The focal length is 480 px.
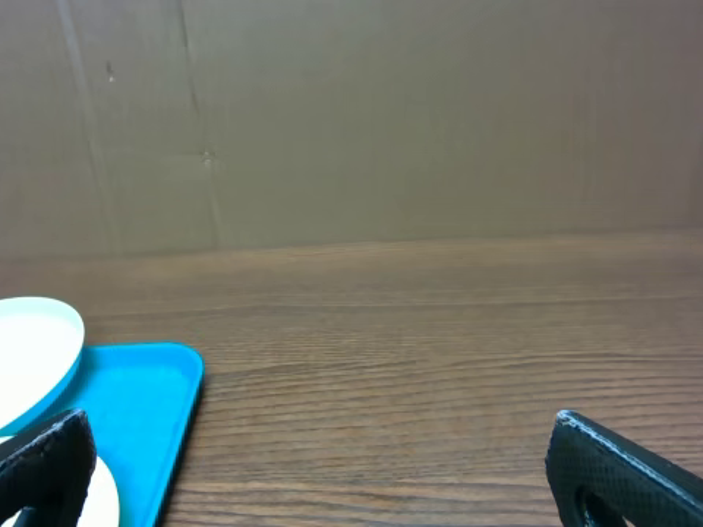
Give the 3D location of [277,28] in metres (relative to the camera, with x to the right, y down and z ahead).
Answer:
(-0.083, -0.262, 0.522)

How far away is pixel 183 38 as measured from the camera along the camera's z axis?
20.66 inches

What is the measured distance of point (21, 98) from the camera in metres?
0.549

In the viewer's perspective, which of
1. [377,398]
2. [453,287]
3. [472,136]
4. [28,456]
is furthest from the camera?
[472,136]

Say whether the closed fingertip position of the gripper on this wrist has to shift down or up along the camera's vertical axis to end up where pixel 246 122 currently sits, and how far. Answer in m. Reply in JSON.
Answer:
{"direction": "up", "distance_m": 0.205}

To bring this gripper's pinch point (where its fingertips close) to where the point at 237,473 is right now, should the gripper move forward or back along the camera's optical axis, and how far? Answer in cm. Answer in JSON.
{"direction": "forward", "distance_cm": 21.1}

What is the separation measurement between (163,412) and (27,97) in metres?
0.450

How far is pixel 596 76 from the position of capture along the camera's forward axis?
548mm

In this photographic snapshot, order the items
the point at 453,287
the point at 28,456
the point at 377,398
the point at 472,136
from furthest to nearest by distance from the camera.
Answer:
the point at 472,136
the point at 453,287
the point at 377,398
the point at 28,456

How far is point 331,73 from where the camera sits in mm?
543

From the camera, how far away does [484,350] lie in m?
0.414

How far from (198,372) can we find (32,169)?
16.51 inches

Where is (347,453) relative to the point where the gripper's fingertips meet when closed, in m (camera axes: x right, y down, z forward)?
(0.004, 0.093, 0.225)

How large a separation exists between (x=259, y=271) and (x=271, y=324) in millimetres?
120

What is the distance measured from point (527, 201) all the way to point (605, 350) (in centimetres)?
25.4

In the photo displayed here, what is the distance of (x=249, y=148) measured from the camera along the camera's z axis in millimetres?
579

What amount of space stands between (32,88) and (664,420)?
0.709 meters

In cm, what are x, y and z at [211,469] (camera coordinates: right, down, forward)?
(-9.3, 13.7, 30.9)

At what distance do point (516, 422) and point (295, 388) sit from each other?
165 millimetres

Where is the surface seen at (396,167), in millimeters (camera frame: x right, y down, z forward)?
(54, -118, 591)

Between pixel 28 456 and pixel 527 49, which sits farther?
pixel 527 49

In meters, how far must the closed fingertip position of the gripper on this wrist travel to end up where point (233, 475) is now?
0.244

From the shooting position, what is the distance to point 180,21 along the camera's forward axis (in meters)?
0.517

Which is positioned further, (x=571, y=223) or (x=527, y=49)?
(x=571, y=223)

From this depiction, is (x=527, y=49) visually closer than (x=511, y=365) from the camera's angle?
No

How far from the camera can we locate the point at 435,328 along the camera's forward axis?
44.6 centimetres

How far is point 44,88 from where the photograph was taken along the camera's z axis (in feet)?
1.787
